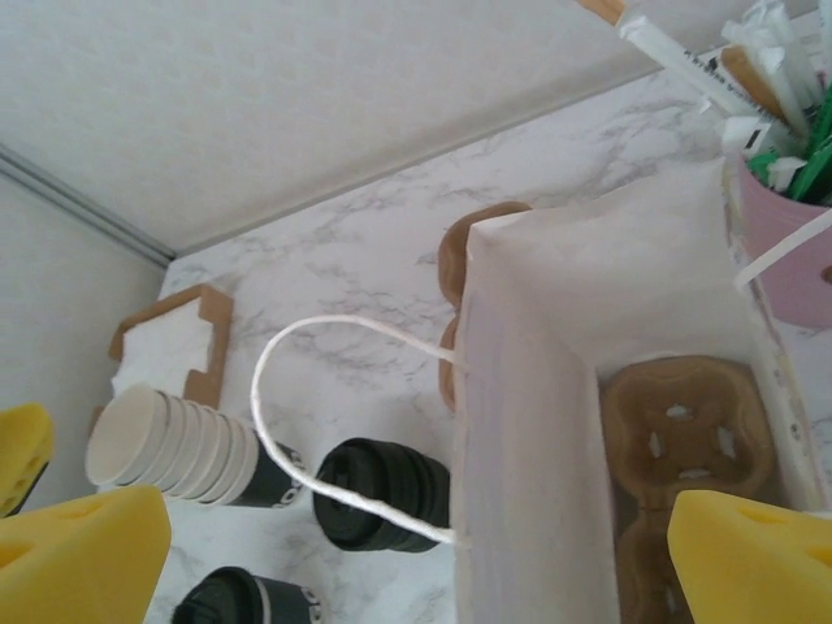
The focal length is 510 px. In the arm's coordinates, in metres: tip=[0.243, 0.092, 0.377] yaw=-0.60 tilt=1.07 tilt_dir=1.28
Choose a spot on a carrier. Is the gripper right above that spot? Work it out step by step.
Carrier: at (687, 442)
Going straight down, the gripper lands at: (666, 600)
Error right in the image ≈ 0.038 m
Error up in the image ≈ 0.106 m
Image right, in the arm's axes = (cos(yaw), sin(yaw)) = (cos(-0.60), sin(-0.60)) = (0.825, -0.565)
Image up, in the arm's axes = (-sin(yaw), cos(yaw)) = (0.565, 0.825)
Move = error right × image right + error up × image up = 0.038 × (0.825, -0.565) + 0.106 × (0.565, 0.825) = (0.091, 0.066) m
Goal = tip + move = (0.243, 0.092) + (0.091, 0.066) = (0.334, 0.158) m
Length of the move = √(0.091² + 0.066²) = 0.112 m
Lined up (within 0.02 m)? 0.112 ≥ 0.02, so no
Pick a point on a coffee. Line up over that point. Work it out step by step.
Coffee: at (245, 603)
Going straight down, the gripper lands at: (666, 600)
Error right in the image ≈ -0.301 m
Error up in the image ≈ 0.000 m
Image right, in the arm's axes = (cos(yaw), sin(yaw)) = (cos(-0.60), sin(-0.60)) = (0.825, -0.565)
Image up, in the arm's axes = (-sin(yaw), cos(yaw)) = (0.565, 0.825)
Move = error right × image right + error up × image up = -0.301 × (0.825, -0.565) + 0.000 × (0.565, 0.825) = (-0.248, 0.170) m
Goal = tip + move = (0.243, 0.092) + (-0.248, 0.170) = (-0.005, 0.262) m
Length of the move = √((-0.248)² + 0.170²) = 0.301 m
Lined up before the move (within 0.02 m)? 0.301 ≥ 0.02, so no
